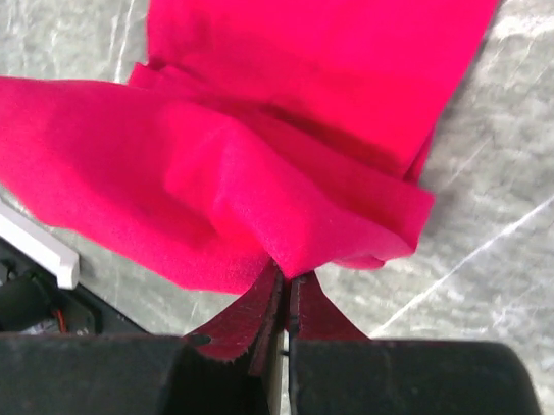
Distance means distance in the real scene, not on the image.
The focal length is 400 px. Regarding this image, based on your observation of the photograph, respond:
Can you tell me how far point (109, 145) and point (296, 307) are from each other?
0.13 meters

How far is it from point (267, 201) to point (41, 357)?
0.384 feet

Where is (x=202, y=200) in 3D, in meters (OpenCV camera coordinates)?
(-0.032, -0.003, 0.174)

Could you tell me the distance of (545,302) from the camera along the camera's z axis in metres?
0.21

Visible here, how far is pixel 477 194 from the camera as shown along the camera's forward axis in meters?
0.21

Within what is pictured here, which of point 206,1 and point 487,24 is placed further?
point 206,1

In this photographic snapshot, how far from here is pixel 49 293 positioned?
492 mm

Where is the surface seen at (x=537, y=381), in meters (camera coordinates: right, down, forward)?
(0.152, 0.102, 0.221)

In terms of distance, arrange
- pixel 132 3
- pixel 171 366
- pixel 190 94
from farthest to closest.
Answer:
pixel 132 3
pixel 190 94
pixel 171 366

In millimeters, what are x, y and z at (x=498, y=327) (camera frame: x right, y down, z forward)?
(130, 71, 224)

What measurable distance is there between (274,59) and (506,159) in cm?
14.3

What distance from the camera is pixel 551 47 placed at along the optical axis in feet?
0.56

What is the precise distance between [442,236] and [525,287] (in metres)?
0.05

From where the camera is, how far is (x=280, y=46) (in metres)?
0.24

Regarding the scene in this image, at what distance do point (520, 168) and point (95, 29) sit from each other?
0.32m

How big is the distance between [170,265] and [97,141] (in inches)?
2.79

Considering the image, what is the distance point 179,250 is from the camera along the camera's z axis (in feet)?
0.53

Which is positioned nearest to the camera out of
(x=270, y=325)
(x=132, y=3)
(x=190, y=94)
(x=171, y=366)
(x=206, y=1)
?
(x=171, y=366)

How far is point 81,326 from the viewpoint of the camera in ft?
1.59

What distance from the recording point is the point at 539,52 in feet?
0.57

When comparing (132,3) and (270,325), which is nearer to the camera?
(270,325)

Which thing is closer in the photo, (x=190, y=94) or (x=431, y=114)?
(x=431, y=114)

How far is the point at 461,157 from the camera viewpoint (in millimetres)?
207
